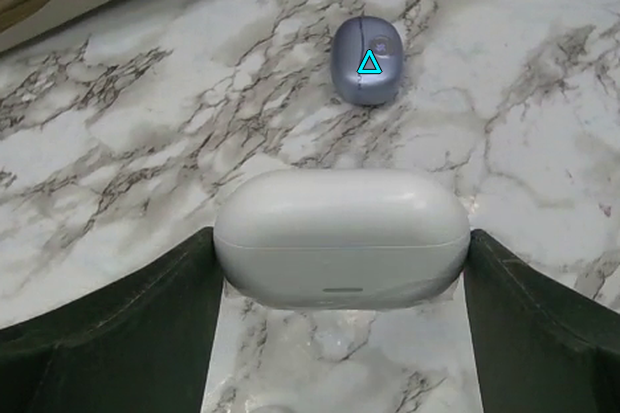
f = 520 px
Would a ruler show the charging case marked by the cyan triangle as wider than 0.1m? No.
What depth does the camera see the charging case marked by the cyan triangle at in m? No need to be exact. 0.32m.
